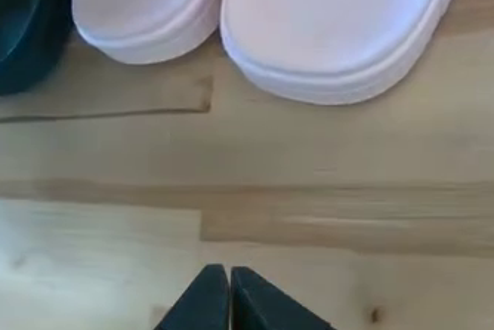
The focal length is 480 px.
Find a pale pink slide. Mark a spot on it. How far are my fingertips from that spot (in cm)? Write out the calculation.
Where the fingertips would meet: pixel (239, 287), depth ≈ 10.9 cm
Pale pink slide: pixel (335, 5), depth ≈ 16.3 cm
Forward = object depth − fingertip depth = 16.3 − 10.9 = 5.4 cm
Right of the fingertips ≈ 3.8 cm
Down from the fingertips ≈ -8.7 cm
Distance = √(forward² + right² + down²) = √(5.4² + 3.8² + (-8.7)²) = 10.9 cm
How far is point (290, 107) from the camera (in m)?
0.20
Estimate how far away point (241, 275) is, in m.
0.10
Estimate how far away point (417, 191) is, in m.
0.17
